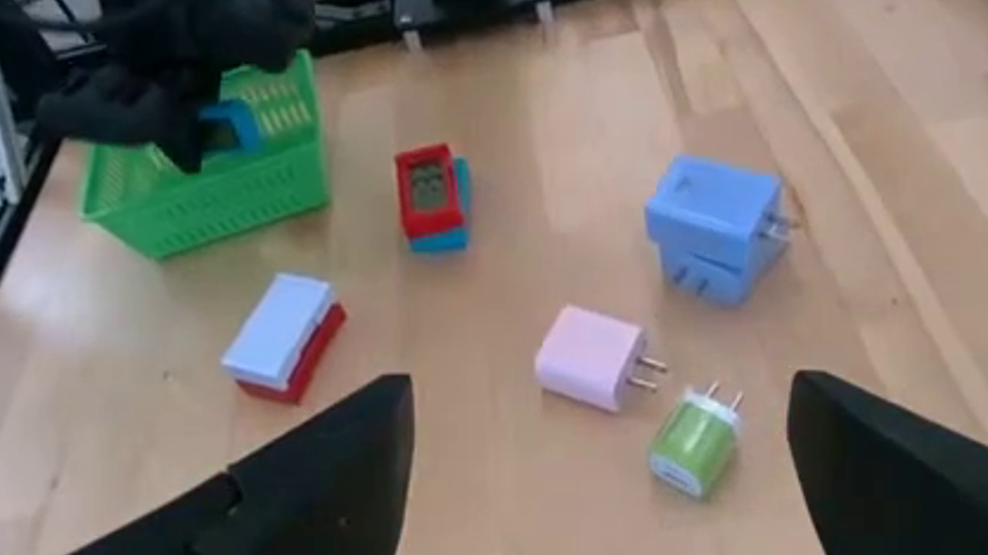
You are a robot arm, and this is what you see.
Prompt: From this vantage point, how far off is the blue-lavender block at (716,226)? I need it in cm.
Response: about 37.0 cm

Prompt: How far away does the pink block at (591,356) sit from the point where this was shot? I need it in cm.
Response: about 36.9 cm

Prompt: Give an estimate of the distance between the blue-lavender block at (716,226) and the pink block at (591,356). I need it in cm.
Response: about 8.7 cm

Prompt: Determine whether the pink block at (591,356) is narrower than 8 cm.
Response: yep

